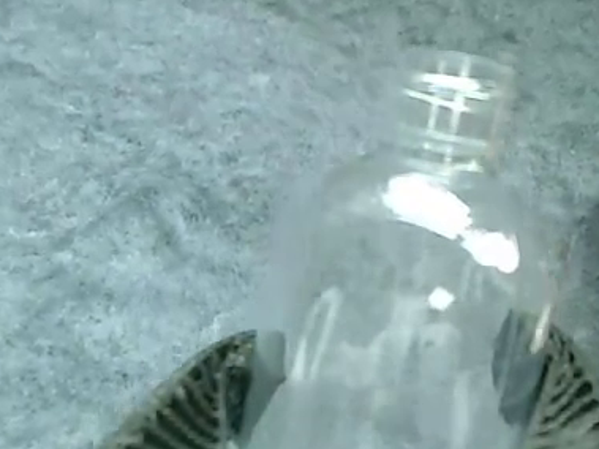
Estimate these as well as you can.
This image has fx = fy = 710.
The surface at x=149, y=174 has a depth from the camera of 23.4 cm.
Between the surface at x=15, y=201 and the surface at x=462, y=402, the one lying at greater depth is the surface at x=15, y=201.
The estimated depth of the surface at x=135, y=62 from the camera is 25.5 cm.
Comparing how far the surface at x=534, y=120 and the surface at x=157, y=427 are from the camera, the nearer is the surface at x=157, y=427.
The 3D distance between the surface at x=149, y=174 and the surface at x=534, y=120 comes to 13.2 cm.
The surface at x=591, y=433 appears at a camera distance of 9.3 cm.
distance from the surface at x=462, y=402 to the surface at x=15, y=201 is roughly 16.4 cm
